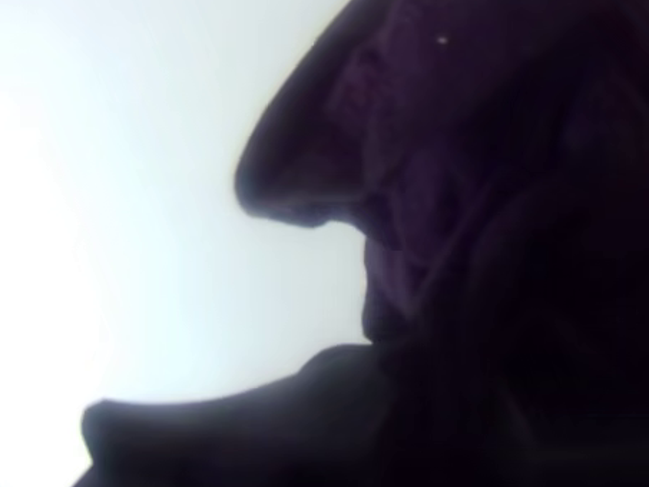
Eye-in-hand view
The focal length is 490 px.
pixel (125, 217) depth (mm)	439
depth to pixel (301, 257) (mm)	392
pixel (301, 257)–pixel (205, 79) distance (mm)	159
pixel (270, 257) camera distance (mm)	401
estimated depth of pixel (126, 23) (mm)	371
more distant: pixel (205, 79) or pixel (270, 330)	pixel (270, 330)
